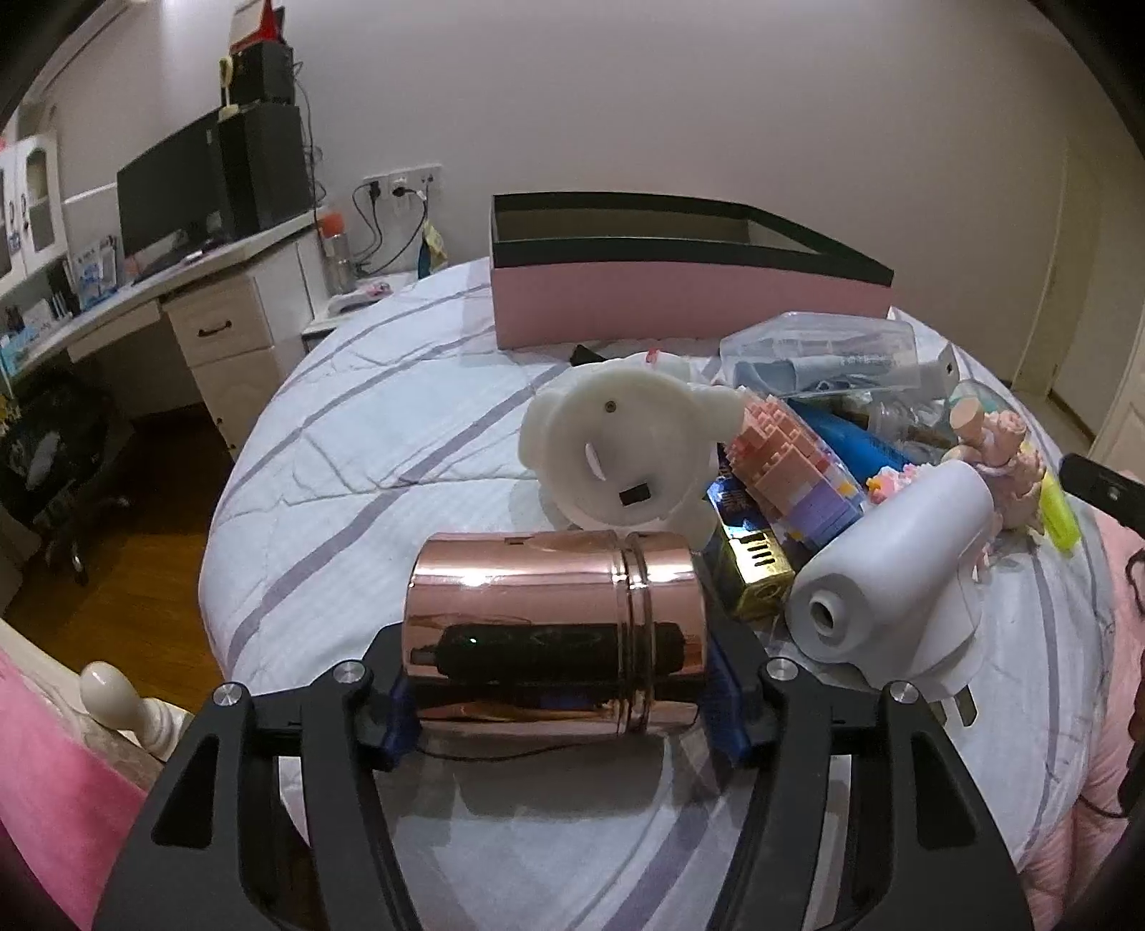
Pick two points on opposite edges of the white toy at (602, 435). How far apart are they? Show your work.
Real span ≈ 5.0 cm
Edges: (523, 418), (717, 462)
Span in pixels = √((717 − 523)² + (462 − 418)²) = 199 px
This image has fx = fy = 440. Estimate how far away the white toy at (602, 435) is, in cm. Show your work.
Distance from the camera = focal length × real span / span in pixels = 440 × 5.0 / 199 = 11.1 cm
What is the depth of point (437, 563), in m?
0.082
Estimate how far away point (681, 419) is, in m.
0.099
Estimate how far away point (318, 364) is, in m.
0.221
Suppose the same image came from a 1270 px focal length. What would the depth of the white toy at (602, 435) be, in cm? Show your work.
Distance from the camera = focal length × real span / span in pixels = 1270 × 5.0 / 199 = 31.9 cm
